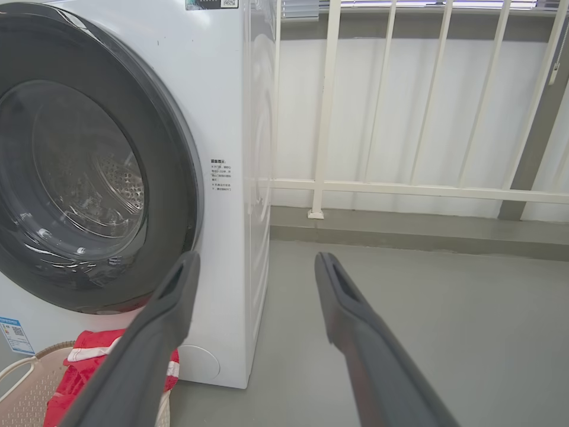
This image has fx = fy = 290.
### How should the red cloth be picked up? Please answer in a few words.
Pinch a loose fold and lift gently.

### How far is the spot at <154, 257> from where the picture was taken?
about 444 millimetres

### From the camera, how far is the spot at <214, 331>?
about 533 millimetres

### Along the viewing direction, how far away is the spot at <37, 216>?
about 510 millimetres

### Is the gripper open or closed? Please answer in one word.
Open

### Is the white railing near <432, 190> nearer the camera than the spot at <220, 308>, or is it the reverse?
the spot at <220, 308>

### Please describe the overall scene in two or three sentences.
A white front-loading washing machine with a dark door ring stands on the left of a grey floor. A basket holding red and white fabric sits in front of it, and a white railing runs along the back. Two dark gripper fingers extend into the view from the bottom.

